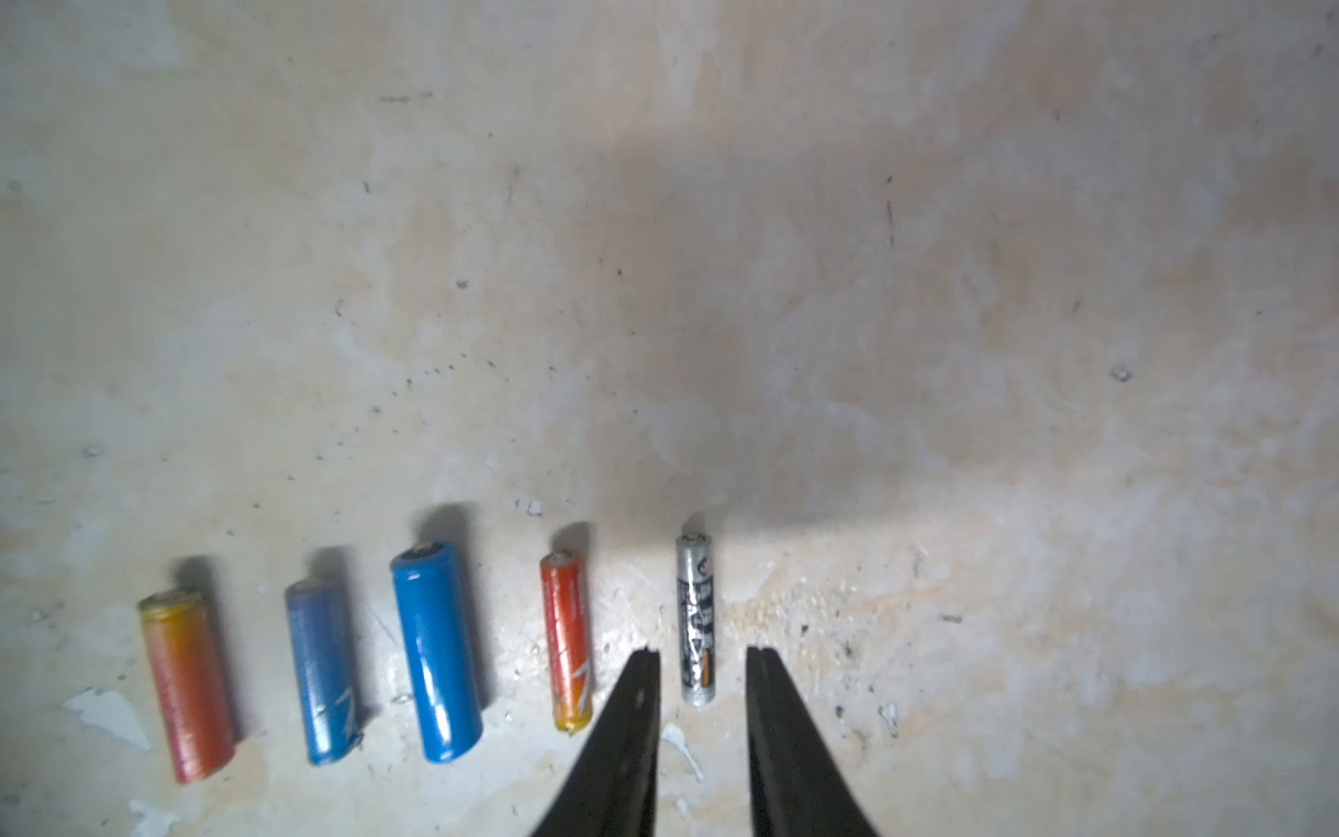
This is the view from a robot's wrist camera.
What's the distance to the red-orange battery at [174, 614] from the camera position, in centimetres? 10.7 cm.
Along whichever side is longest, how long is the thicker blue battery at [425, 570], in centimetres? 5.0 cm.
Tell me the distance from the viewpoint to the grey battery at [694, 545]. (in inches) 4.9 in.
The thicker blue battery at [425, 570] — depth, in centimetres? 11.0 cm.
